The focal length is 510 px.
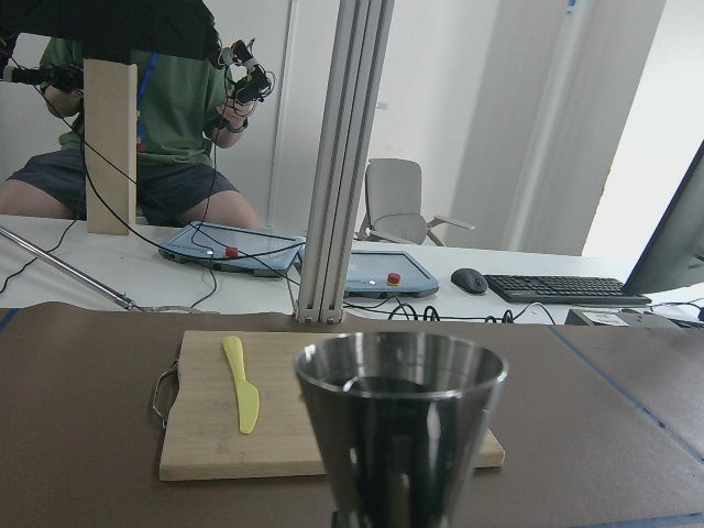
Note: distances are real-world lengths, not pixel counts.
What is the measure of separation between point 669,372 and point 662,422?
169 mm

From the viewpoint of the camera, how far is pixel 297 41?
2424 mm

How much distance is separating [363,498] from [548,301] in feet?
3.833

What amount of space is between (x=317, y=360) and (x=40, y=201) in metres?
1.393

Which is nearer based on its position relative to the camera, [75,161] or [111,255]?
[111,255]

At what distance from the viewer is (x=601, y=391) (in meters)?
0.695

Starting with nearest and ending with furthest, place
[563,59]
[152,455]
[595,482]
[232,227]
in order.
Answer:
[152,455] → [595,482] → [232,227] → [563,59]

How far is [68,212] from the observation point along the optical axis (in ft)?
4.570

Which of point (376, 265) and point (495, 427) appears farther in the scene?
point (376, 265)

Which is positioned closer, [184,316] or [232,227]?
[184,316]

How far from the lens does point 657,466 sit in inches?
21.94

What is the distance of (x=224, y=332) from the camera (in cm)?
65.3

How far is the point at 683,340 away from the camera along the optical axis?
90.1 cm

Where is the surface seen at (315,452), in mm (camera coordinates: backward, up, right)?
(-478, -173, -35)

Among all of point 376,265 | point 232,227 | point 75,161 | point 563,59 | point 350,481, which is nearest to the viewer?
point 350,481

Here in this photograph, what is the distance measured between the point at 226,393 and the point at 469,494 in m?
0.262

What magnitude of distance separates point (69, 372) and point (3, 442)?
11.5 centimetres

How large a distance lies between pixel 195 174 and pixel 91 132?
41.0 centimetres

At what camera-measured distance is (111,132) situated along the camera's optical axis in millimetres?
1166

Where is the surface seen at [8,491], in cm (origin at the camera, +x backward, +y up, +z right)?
(-40.5, -17.9, -27.5)

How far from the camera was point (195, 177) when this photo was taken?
1.540 metres

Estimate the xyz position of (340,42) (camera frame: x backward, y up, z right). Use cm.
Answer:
(-61.0, 26.8, -1.4)

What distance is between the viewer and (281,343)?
2.139 feet
